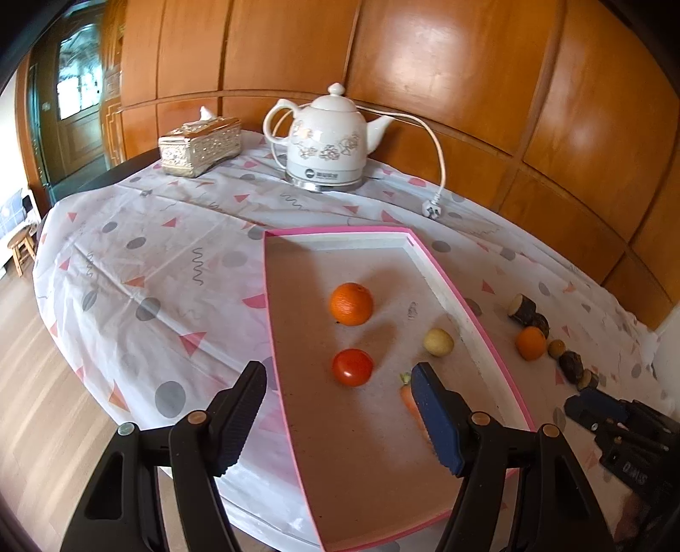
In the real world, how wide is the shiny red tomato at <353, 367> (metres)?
Best guess: 0.031 metres.

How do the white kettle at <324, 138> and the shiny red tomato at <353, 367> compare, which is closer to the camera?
The shiny red tomato is the nearer one.

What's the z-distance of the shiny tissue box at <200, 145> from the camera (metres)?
I'd say 0.400 metres.

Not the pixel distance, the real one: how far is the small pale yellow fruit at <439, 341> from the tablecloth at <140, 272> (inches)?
Just about 12.8 inches.

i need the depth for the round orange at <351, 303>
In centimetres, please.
21.2 centimetres.

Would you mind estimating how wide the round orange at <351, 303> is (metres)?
I'd put it at 0.038 metres.

